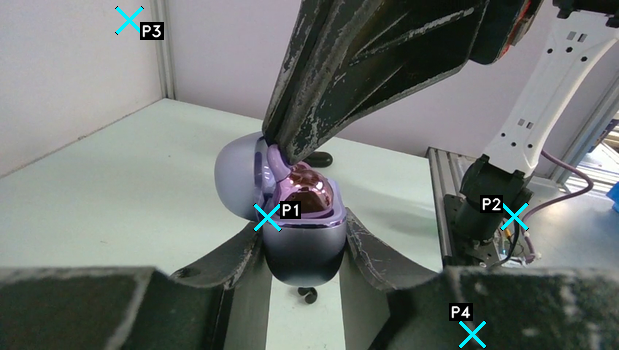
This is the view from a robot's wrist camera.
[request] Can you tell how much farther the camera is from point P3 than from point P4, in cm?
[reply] 66.7
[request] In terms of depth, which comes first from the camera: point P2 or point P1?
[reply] point P1
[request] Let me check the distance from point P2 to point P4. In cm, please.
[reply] 50.4
